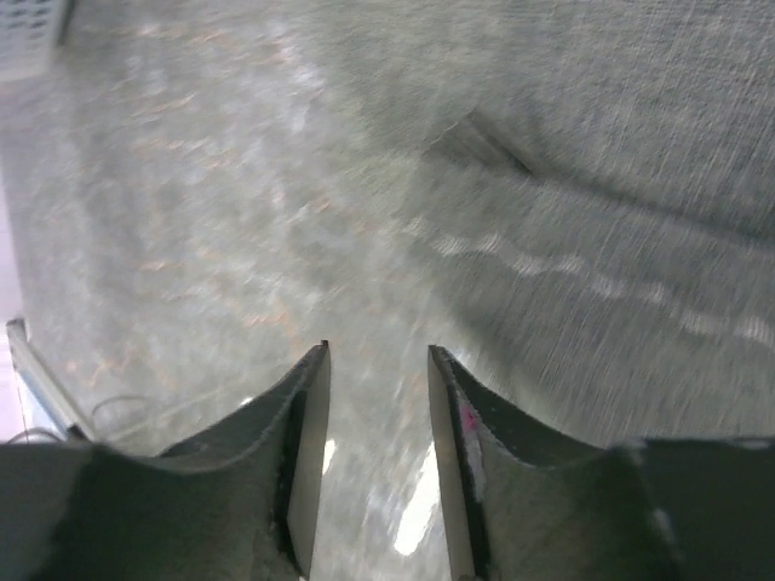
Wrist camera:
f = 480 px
How far must the jaws travel forward to reach the level of the white plastic basket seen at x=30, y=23 (metres)?
Answer: 0.244m from the fingertips.
The gripper needs to line up with the white plastic basket; what side-to-side move does that take (metres)?
Answer: It's 0.221m left.
